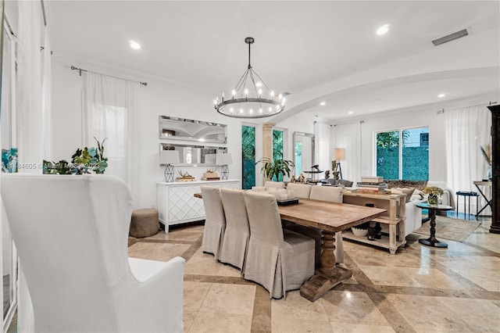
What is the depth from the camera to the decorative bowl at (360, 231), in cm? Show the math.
Opposite edges: (351, 229), (368, 231)
True span across the line of sight ≈ 26.1 cm
Apparent span = sqrt((368 - 351)^2 + (231 - 229)^2) = 17 px
Focal length ≈ 230 px
Distance = focal length * true span / apparent span = 230 * 26.1 / 17 = 353.1 cm
